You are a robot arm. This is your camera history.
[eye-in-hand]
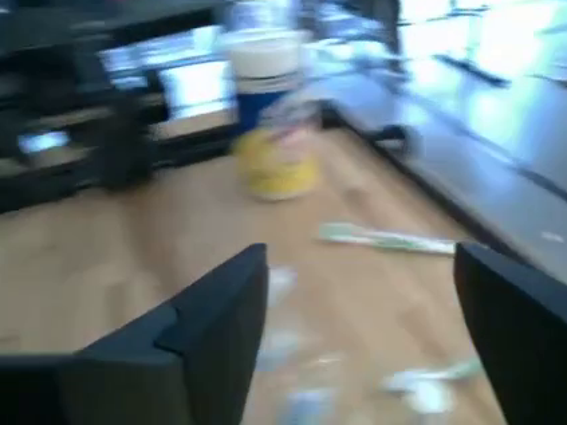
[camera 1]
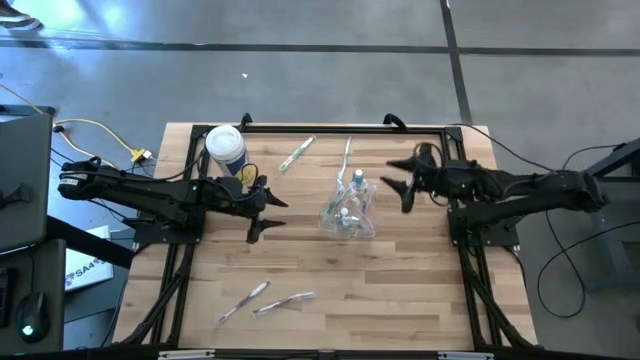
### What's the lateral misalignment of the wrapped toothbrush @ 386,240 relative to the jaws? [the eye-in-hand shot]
Right 60 millimetres.

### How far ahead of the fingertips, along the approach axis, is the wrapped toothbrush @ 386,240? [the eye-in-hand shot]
Roughly 375 millimetres.

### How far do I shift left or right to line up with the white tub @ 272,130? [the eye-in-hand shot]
Left 80 millimetres.

